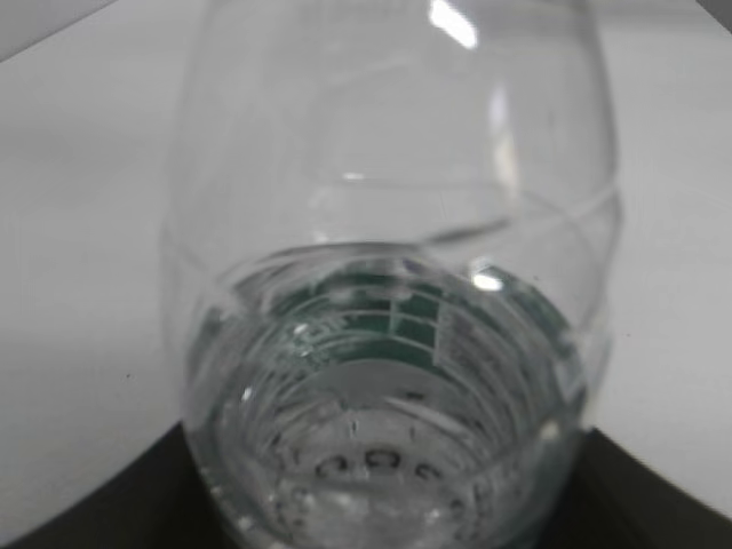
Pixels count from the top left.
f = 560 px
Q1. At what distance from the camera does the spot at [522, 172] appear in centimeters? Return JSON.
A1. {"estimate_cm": 30.6}

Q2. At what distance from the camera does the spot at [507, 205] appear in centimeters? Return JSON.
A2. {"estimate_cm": 28.2}

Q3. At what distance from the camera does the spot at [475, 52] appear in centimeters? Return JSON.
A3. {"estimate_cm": 42.9}

